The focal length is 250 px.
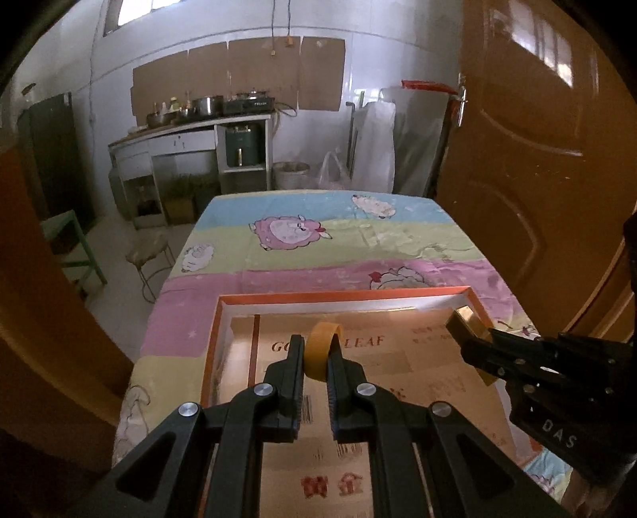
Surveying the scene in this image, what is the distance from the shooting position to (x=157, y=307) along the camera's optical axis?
0.26 metres

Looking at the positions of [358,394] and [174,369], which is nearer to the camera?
[358,394]

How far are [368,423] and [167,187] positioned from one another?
1978mm

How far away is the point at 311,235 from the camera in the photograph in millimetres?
390

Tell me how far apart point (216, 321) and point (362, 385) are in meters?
0.18

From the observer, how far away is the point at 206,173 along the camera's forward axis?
1607mm

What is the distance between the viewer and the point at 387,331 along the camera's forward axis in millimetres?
252

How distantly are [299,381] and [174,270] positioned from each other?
30.6cm

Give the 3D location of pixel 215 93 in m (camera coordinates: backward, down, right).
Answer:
(-1.379, -1.450, -0.781)

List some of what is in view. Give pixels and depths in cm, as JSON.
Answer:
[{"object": "orange tape roll", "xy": [321, 351], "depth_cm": 10.5}]

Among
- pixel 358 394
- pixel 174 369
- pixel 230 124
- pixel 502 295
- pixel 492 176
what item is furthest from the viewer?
pixel 230 124

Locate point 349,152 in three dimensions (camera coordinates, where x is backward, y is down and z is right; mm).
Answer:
(-1776, -1016, 272)

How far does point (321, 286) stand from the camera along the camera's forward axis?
0.30 m

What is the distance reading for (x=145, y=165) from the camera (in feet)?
4.14

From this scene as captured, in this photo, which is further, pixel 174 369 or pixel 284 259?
pixel 284 259

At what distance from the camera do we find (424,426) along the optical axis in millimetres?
62

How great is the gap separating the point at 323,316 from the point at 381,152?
1.24 metres

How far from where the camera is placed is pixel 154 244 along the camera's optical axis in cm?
99.7
